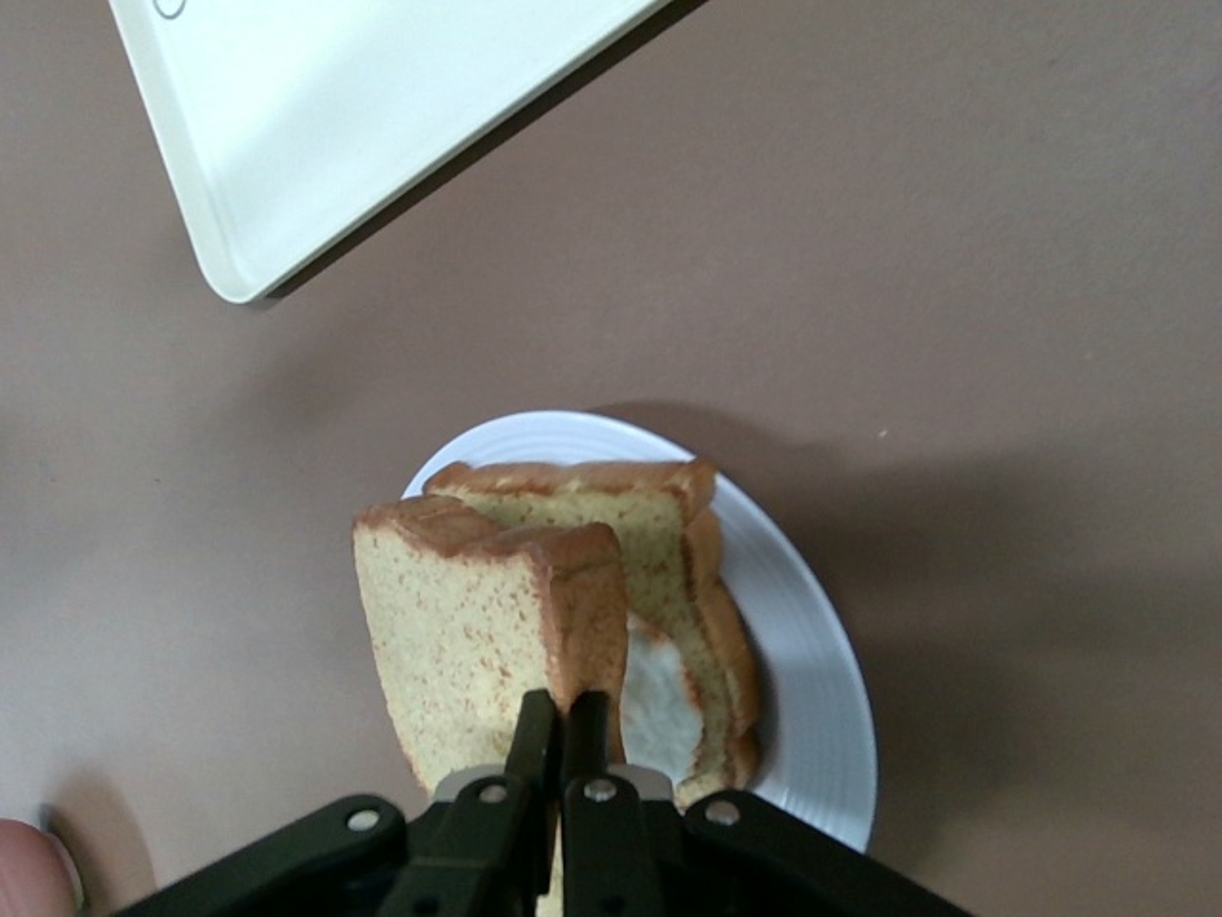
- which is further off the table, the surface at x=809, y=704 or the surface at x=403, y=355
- the surface at x=809, y=704
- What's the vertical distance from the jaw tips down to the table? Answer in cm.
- 11.9 cm
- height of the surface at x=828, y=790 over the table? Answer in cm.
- 2.9 cm
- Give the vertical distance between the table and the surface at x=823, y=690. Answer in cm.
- 3.0 cm
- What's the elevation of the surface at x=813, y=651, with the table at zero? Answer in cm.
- 3.1 cm
